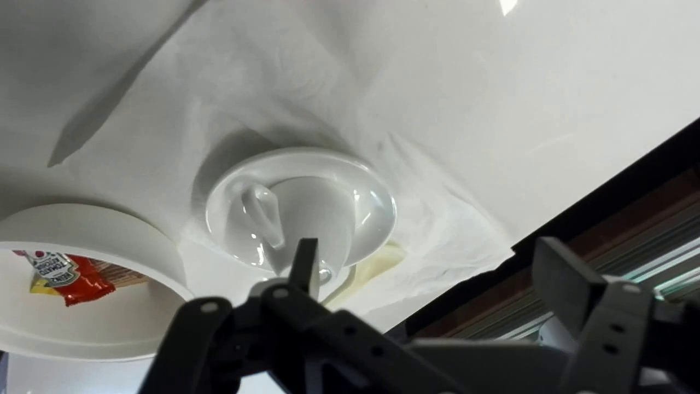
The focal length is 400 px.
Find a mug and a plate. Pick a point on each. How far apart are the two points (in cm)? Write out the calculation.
Mug: at (314, 213), depth ≈ 22.5 cm
Plate: at (367, 189), depth ≈ 24.6 cm
Gap across the image ≈ 3.4 cm
Depth gap = 24.6 − 22.5 = 2.1 cm
Total distance = √(gap across the image² + depth gap²) = √(3.4² + 2.1²) = 4.0 cm
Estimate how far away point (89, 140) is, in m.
0.21
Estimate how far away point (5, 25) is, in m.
0.17
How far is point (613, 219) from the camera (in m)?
0.52
